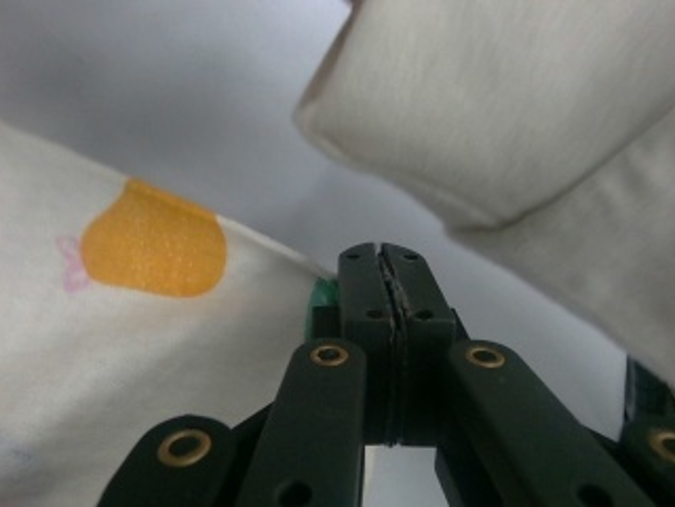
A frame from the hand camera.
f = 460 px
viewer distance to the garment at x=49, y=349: 9.7 cm
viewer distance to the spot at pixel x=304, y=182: 15.6 cm
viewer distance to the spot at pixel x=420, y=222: 18.1 cm
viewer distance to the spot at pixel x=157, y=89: 13.8 cm
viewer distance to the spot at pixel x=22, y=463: 8.8 cm
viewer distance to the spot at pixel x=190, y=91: 14.5 cm
